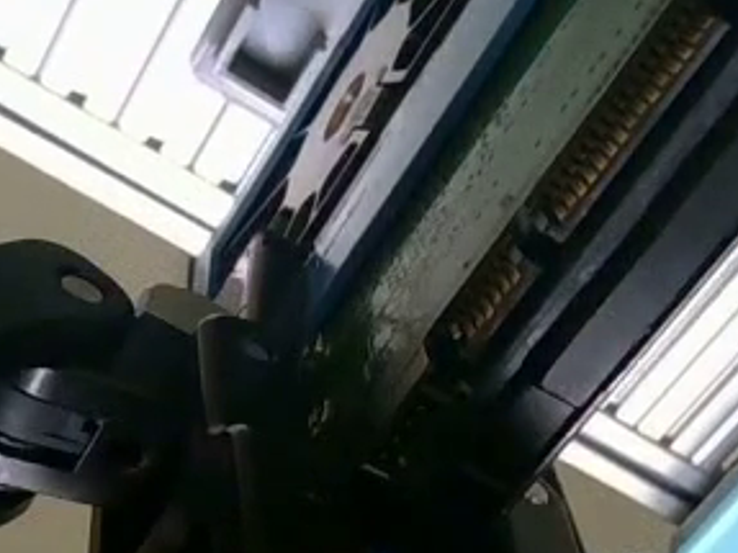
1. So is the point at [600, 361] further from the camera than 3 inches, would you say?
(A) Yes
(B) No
(A) Yes
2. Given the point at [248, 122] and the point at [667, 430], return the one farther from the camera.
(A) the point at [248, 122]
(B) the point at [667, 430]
(B) the point at [667, 430]
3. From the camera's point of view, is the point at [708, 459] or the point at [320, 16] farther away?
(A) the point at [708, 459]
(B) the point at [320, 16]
(A) the point at [708, 459]
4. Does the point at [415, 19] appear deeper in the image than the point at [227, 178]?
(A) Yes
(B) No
(B) No
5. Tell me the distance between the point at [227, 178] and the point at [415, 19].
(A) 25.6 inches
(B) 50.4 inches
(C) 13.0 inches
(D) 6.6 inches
(C) 13.0 inches
